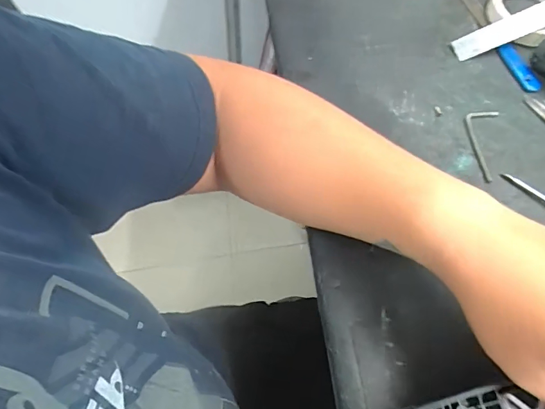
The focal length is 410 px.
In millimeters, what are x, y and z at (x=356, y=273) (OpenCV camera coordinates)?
(67, 54, 315)

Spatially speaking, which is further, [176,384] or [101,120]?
[176,384]

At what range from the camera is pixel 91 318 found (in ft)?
0.835

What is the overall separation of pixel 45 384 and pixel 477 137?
14.52 inches

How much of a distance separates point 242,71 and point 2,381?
25.3 cm

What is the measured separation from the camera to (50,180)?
253 millimetres

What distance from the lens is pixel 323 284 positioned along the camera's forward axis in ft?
1.047

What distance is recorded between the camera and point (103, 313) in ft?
0.875

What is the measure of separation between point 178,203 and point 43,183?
90.6 cm

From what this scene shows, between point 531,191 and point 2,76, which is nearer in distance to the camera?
point 2,76

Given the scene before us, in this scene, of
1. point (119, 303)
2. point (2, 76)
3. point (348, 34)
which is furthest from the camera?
point (348, 34)

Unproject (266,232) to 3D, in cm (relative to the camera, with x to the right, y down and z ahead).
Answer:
(-1.0, 7.2, 109.8)

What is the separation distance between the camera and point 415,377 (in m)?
0.276

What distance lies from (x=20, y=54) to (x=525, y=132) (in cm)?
39.1

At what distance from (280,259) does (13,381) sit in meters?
0.911

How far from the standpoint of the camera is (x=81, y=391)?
239 mm

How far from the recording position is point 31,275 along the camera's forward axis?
0.220 metres

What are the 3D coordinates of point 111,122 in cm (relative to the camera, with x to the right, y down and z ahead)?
(-9.9, -5.2, 27.4)

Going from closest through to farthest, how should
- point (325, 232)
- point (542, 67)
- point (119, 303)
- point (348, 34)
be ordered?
point (119, 303) → point (325, 232) → point (542, 67) → point (348, 34)

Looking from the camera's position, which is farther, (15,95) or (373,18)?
(373,18)

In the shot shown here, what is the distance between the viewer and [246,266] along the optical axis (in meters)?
1.129

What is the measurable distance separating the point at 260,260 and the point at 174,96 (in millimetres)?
841

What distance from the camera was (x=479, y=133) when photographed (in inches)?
14.32
